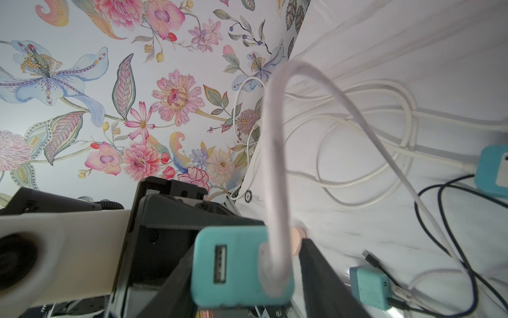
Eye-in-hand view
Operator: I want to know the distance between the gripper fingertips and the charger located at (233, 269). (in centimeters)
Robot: 2.7 cm
